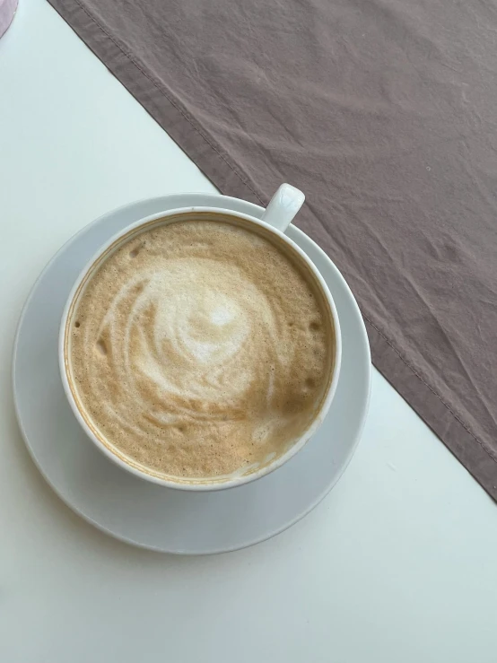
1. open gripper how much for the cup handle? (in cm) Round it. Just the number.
1
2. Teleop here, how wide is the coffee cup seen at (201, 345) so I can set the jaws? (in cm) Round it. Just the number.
11
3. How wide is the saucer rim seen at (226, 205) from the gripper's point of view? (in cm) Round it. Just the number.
15
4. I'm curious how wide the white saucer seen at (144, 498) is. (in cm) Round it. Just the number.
14
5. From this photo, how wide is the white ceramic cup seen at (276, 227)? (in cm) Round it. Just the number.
10
